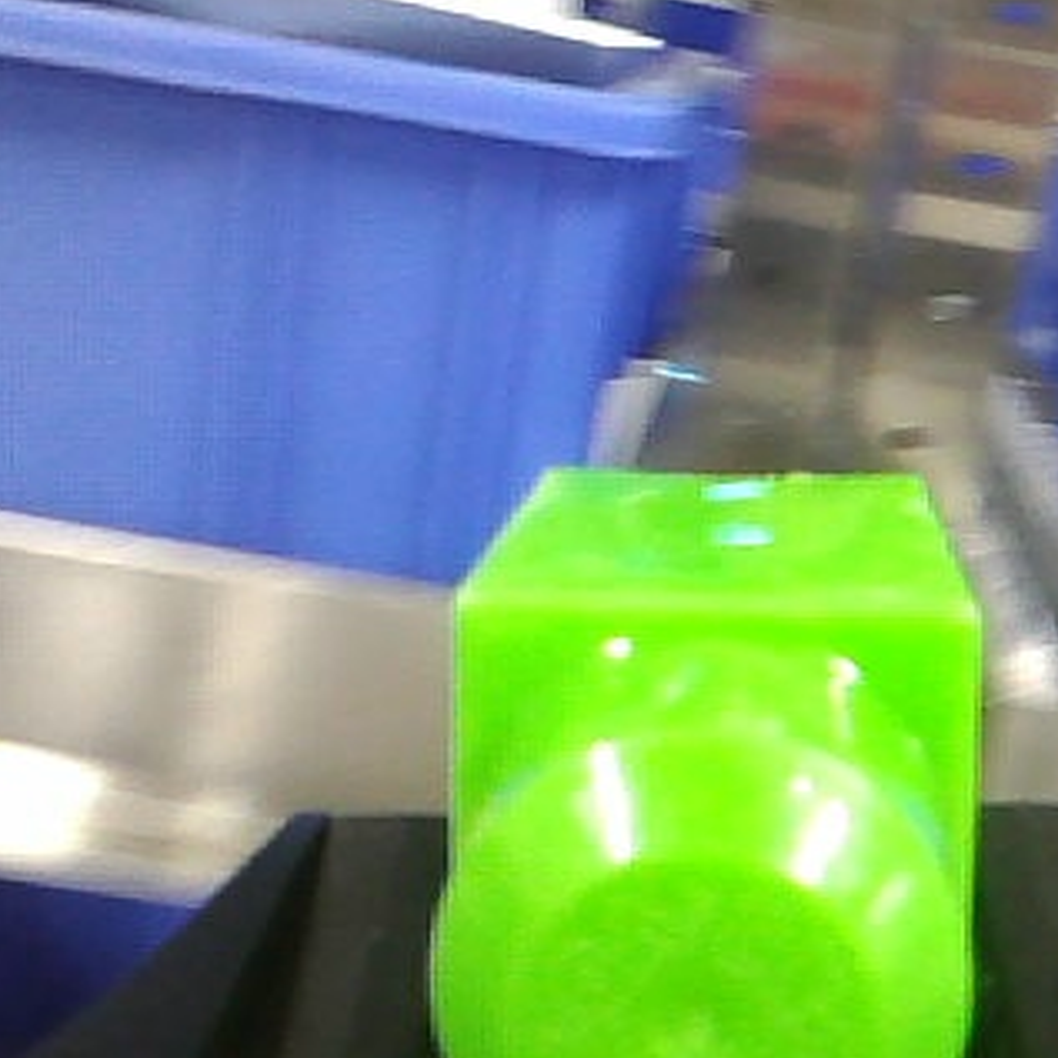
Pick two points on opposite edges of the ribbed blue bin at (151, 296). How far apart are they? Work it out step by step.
Physical size ≈ 15.0 cm
Edge pixels: (124, 529), (184, 25)
Size in the image = √((184 − 124)² + (529 − 25)²) = 508 px
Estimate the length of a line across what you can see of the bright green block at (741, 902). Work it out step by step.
Physical size ≈ 2.9 cm
Edge pixels: (450, 895), (970, 908)
Size in the image = √((970 − 450)² + (908 − 895)²) = 520 px
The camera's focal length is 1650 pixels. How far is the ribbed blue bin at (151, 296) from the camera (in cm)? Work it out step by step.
Distance = focal length × physical size ÷ size in the image = 1650 × 15.0 ÷ 508 = 48.7 cm
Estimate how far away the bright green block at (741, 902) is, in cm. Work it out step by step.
Distance = focal length × physical size ÷ size in the image = 1650 × 2.9 ÷ 520 = 9.2 cm
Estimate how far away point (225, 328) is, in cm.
48.1
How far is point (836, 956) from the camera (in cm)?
8.8
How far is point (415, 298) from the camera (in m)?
0.477
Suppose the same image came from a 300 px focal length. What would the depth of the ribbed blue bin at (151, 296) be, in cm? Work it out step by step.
Distance = focal length × physical size ÷ size in the image = 300 × 15.0 ÷ 508 = 8.9 cm
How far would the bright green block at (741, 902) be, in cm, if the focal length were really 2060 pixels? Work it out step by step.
Distance = focal length × physical size ÷ size in the image = 2060 × 2.9 ÷ 520 = 11.5 cm
